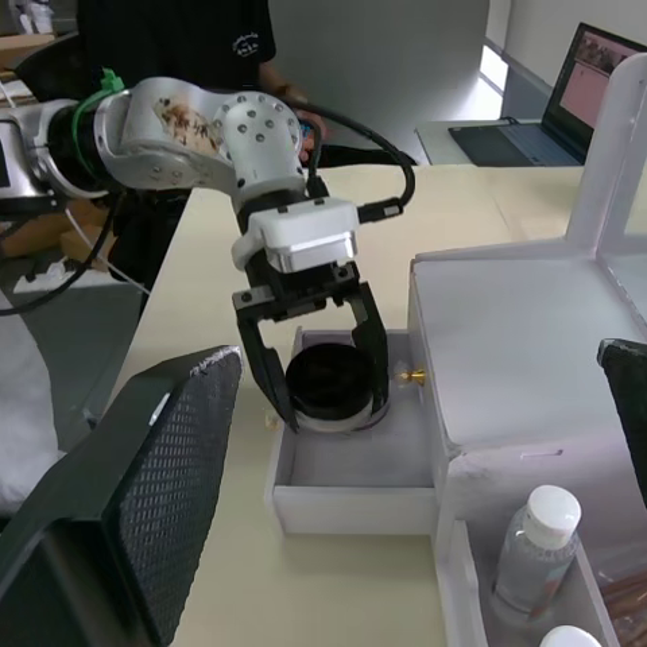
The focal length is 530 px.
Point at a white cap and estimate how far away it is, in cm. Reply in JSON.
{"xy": [553, 518], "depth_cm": 23.6}
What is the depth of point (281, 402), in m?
0.331
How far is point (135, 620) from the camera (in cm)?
6.3
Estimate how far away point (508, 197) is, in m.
0.695
